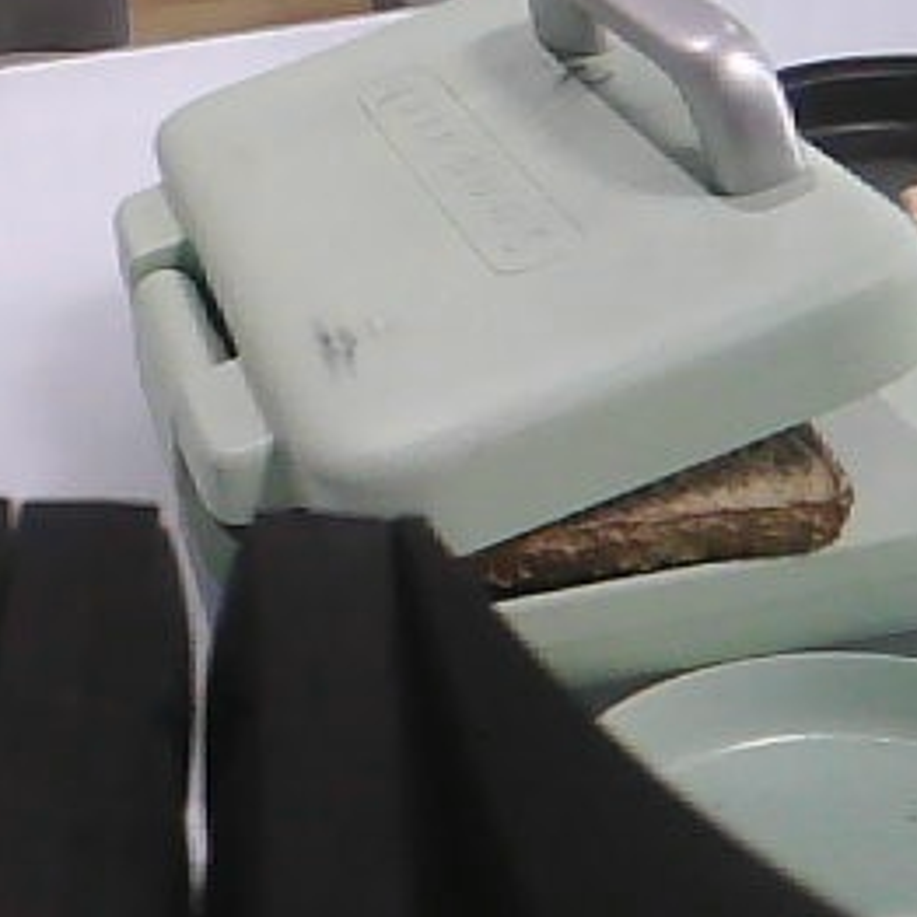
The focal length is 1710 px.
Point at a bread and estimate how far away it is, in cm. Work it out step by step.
Location: (764, 498)
Opposite edges: (525, 594), (843, 473)
Size in pixels = √((843 − 525)² + (594 − 473)²) = 340 px
Real size ≈ 8.4 cm
Distance = focal length × real size ÷ size in pixels = 1710 × 8.4 ÷ 340 = 42.2 cm
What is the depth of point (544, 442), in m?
0.404
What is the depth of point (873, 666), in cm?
44.0
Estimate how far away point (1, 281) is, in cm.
72.0
